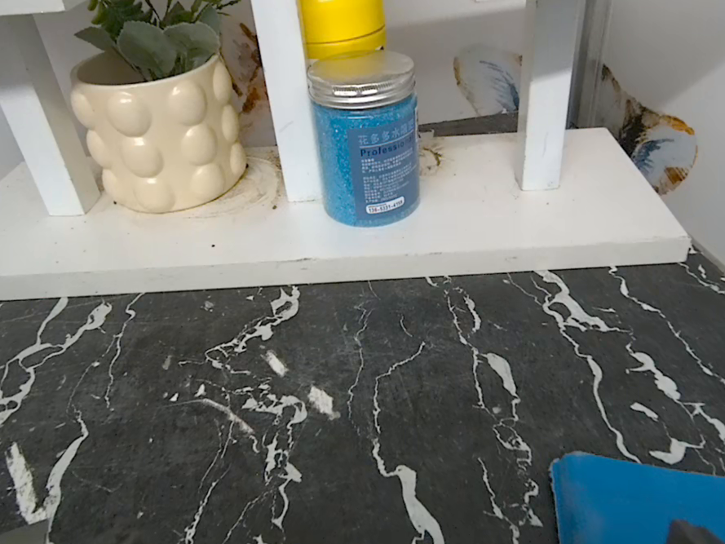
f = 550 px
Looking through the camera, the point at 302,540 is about 212 millimeters away.
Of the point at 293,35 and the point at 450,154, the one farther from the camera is the point at 450,154.
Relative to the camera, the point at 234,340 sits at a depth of 298 millimeters.
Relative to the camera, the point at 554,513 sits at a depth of 207 millimeters.
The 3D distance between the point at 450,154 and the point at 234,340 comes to 208 millimeters.
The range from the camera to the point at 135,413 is 268 millimeters.
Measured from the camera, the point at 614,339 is 270 millimeters away.
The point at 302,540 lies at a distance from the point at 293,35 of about 240 millimeters.
